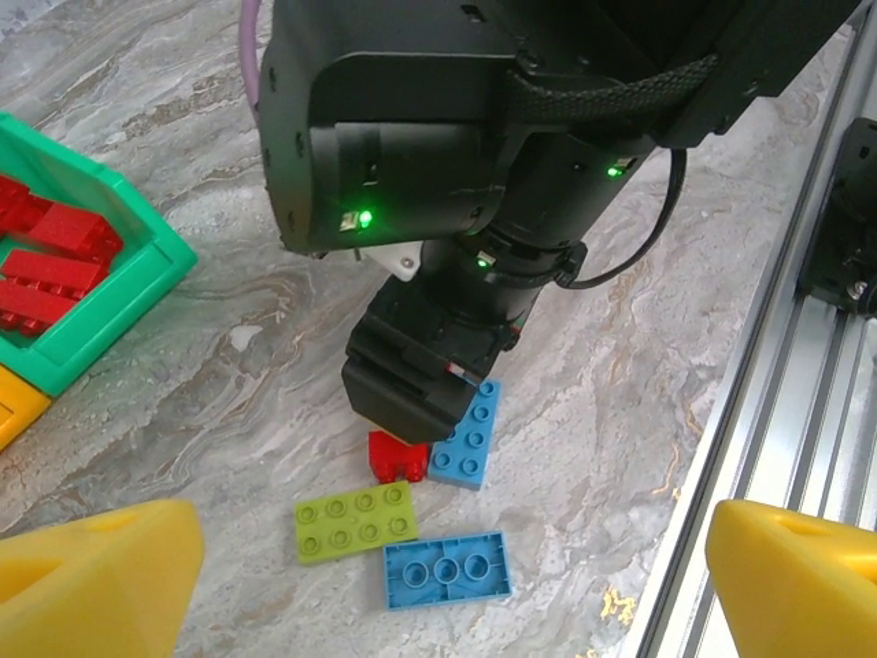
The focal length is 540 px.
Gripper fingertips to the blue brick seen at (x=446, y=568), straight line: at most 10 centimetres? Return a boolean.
false
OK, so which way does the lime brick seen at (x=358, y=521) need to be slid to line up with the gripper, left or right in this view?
right
